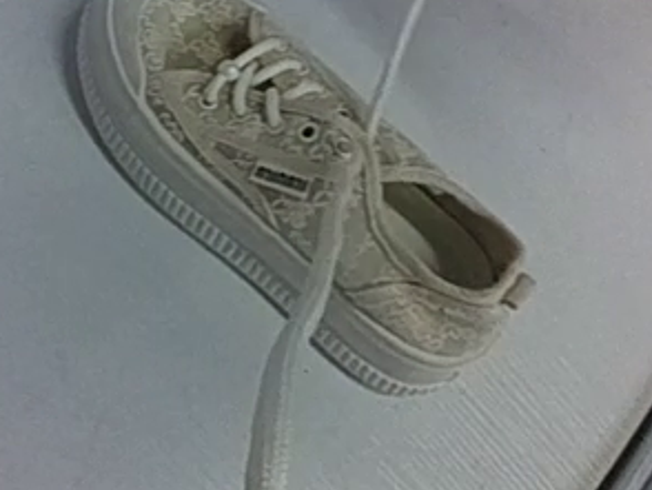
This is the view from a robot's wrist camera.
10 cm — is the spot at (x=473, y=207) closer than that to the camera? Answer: no
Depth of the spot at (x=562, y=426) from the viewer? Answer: 37.2 cm
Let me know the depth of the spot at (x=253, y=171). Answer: 30.3 cm
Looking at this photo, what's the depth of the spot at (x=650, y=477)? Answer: 36.8 cm
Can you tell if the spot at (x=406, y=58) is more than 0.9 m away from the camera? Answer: no
